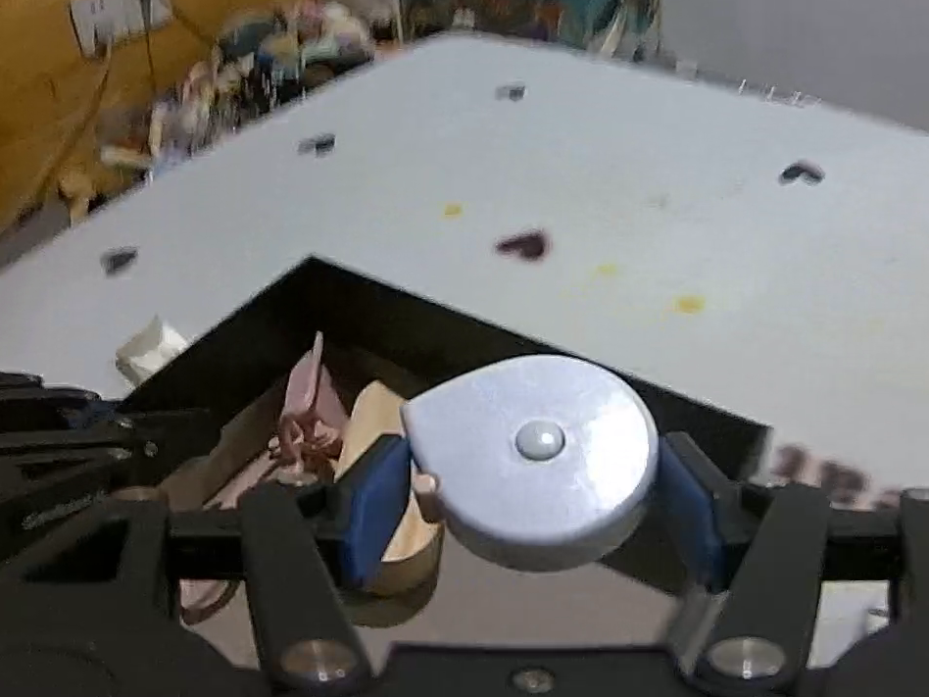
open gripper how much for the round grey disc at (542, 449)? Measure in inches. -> Looks like 1.5in.
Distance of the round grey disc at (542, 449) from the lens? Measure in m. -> Approximately 0.125m.
